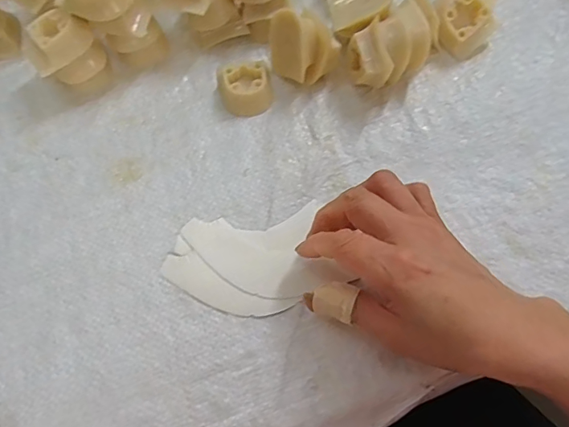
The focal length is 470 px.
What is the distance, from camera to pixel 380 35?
0.32 metres

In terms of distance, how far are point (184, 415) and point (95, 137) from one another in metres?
0.20

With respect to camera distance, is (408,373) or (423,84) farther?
(423,84)

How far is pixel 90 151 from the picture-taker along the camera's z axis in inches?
13.05

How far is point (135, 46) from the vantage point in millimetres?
345

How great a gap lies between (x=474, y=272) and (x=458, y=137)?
5.16 inches

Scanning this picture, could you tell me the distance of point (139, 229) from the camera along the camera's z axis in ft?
1.02

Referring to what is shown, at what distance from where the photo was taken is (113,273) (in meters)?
0.30

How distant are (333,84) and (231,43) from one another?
0.09 m

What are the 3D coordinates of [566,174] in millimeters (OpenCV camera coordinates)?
(197, -28, 330)

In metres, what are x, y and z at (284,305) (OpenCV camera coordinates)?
(0.000, 0.058, 0.292)

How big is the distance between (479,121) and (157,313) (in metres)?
0.26

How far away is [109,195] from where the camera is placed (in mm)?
320

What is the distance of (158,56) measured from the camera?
35.9 centimetres

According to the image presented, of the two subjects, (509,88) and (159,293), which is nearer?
(159,293)

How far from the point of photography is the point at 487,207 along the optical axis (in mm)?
321

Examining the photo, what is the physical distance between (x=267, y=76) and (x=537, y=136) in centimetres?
20.0

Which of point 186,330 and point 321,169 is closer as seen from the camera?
point 186,330

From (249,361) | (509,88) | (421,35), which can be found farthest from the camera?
(509,88)

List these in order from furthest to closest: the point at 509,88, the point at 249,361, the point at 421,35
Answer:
the point at 509,88 > the point at 421,35 > the point at 249,361

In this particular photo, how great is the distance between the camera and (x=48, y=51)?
12.22 inches

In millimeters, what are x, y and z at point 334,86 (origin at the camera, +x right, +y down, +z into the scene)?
(38, -95, 351)

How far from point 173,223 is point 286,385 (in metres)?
0.13
